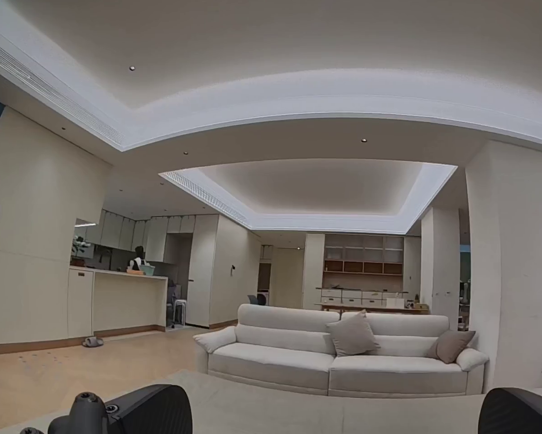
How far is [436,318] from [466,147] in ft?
5.798

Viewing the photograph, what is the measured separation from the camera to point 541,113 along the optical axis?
4.540 feet

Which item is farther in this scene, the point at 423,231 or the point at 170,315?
the point at 170,315

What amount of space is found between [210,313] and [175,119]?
147.67 inches

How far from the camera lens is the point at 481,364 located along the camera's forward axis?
1279 mm

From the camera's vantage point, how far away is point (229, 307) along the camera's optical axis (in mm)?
5655

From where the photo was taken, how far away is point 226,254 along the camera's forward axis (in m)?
5.700

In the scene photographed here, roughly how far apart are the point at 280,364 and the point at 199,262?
12.252 feet

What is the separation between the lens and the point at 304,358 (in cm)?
206.6

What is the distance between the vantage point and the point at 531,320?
3.752ft

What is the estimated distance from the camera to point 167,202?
16.121ft

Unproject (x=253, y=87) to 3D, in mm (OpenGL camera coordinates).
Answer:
(-212, 1200, -2248)

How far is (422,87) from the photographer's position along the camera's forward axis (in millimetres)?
1785

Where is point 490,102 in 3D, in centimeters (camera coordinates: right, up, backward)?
(185.2, 118.0, -161.4)

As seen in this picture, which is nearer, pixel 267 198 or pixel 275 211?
pixel 267 198

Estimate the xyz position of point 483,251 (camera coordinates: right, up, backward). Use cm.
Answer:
(182.6, -23.5, -169.2)

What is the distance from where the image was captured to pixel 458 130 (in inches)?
67.94

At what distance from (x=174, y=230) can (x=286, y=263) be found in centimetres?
309.1

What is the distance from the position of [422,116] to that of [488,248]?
126.3 cm

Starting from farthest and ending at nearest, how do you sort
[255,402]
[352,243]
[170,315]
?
1. [352,243]
2. [170,315]
3. [255,402]

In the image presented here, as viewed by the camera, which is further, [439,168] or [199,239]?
[199,239]

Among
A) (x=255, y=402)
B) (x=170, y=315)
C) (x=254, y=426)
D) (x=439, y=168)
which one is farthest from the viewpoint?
(x=170, y=315)

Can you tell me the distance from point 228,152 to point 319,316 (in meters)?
2.038
